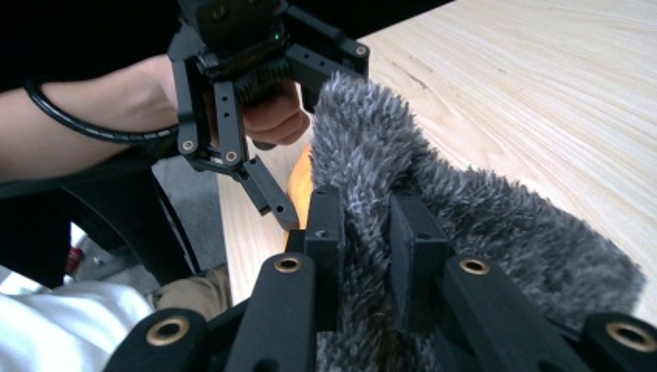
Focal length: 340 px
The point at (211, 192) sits 148cm from the camera.
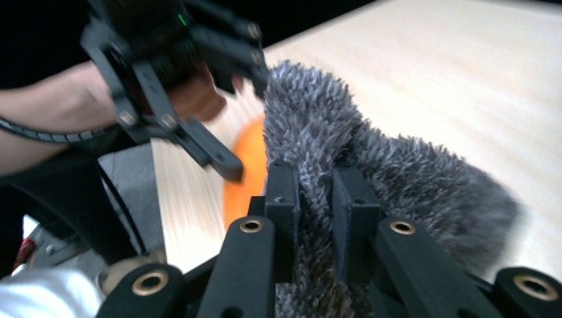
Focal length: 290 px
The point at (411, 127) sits 31cm from the camera.
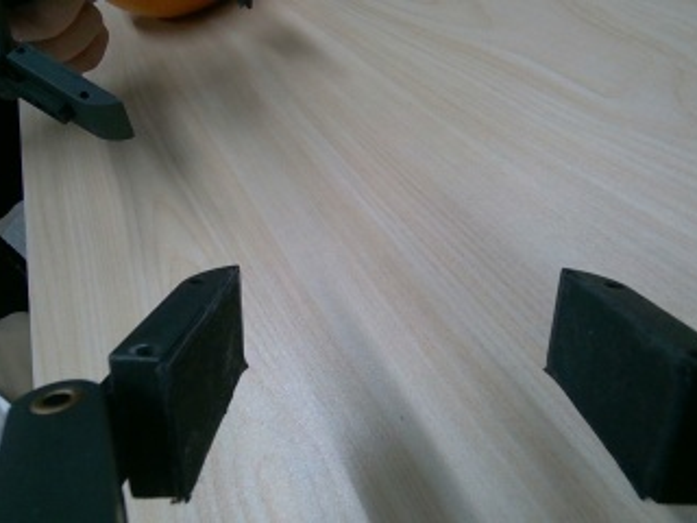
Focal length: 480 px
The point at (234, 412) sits 14cm from the camera.
